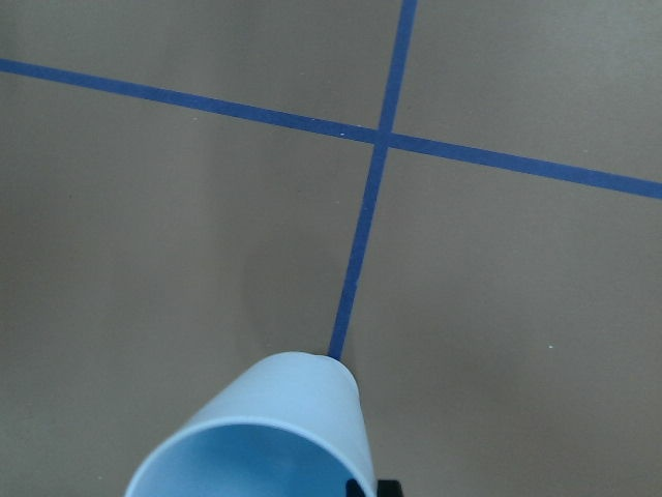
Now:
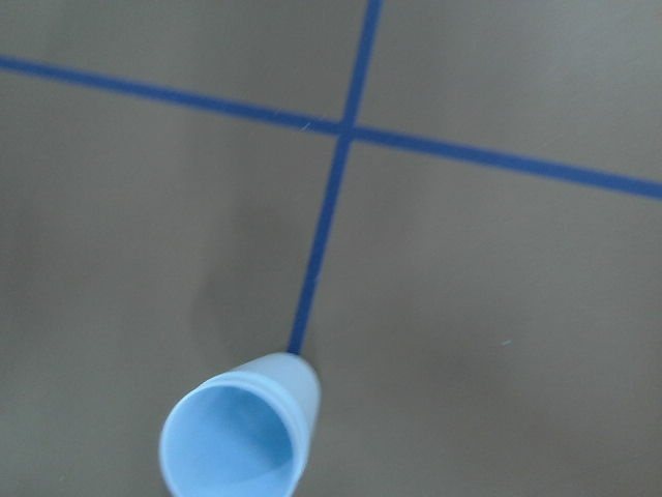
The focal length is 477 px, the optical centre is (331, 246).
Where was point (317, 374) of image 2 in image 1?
[354, 379]
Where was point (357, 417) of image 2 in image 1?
[397, 420]
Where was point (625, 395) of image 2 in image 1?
out of view
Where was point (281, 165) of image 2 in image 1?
[318, 172]
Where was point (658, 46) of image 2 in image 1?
out of view
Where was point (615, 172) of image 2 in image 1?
out of view
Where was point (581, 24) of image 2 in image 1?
out of view
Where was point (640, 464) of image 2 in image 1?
out of view
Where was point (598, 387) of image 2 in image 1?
out of view
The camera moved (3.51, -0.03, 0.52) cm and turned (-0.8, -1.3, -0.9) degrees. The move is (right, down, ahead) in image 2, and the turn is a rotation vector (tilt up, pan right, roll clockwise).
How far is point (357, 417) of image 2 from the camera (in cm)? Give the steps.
Match in image 1: (397, 420)
Lens distortion: small
Corrected for the turn = (397, 420) rotated by (0.8, 1.3, 0.9) degrees = (405, 414)
Parallax in x = 405 - 357 = 48 px
Pixels from centre = 405 - 331 = 74 px
Depth = (focal length · move right - pixels from centre · move ahead) / parallax = (477 · 3.51 - 74 · 0.52) / 48 = (1674.27 - 38.48) / 48 = 1635.79 / 48 = 34.1 cm
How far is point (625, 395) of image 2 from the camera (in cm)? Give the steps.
Match in image 1: out of view, so can't triangulate
Estimated depth ≈ 31.2 cm
